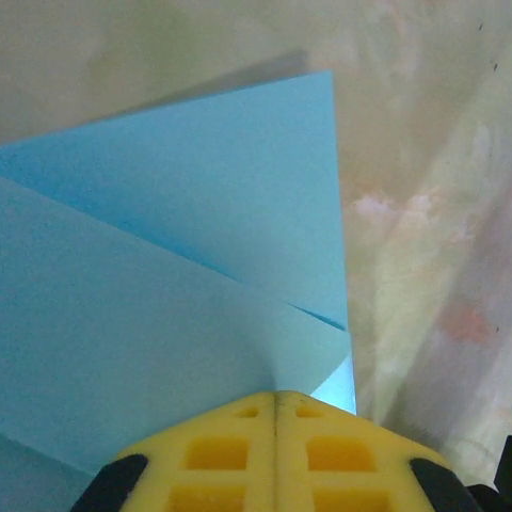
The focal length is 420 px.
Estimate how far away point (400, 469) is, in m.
0.060
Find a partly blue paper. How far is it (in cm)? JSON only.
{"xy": [82, 338], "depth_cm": 6.0}
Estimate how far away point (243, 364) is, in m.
0.083
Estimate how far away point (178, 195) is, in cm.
6.7
